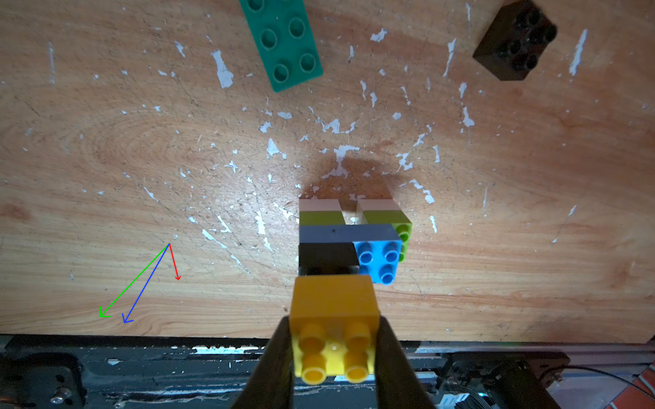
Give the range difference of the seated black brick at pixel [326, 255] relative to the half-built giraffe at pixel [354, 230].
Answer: About -2.7 centimeters
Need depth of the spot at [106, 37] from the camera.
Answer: About 13.0 centimeters
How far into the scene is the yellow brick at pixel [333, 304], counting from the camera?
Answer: About 8.2 centimeters
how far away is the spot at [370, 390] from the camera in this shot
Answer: About 30.4 centimeters
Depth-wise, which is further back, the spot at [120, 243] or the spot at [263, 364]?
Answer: The spot at [120, 243]
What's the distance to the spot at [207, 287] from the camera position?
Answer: About 20.5 centimeters
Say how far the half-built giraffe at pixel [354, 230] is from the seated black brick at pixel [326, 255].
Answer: About 3.3 centimeters
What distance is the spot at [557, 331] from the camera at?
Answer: About 30.9 centimeters
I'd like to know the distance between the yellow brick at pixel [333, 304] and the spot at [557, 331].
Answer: About 40.1 centimeters
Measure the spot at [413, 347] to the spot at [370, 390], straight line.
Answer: About 8.5 centimeters
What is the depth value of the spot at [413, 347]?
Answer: About 28.4 centimeters
